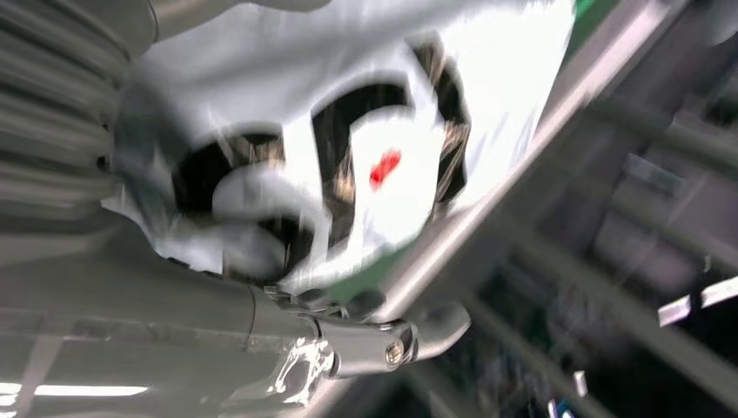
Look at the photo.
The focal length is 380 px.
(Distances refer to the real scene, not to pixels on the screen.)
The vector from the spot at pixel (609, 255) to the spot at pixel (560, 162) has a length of 0.66 m.
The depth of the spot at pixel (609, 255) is 2.25 m.
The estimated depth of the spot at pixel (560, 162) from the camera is 2.47 m.
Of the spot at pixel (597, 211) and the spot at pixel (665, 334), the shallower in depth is the spot at pixel (665, 334).
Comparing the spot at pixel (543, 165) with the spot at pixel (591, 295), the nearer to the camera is the spot at pixel (591, 295).
